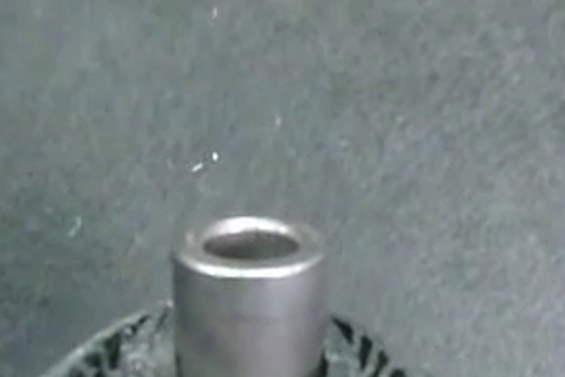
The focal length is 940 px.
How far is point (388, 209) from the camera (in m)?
0.179
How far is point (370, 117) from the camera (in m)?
0.181
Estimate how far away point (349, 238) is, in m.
0.179
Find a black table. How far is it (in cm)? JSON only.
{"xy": [555, 5], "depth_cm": 18.5}
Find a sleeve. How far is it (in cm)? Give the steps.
Position in the image: (247, 367)
Endpoints: (178, 375), (322, 375)
Span in the image = 322 − 178 = 144 px
True span ≈ 1.8 cm
Distance from the camera = focal length × true span ÷ span in the image = 940 × 1.8 ÷ 144 = 11.8 cm
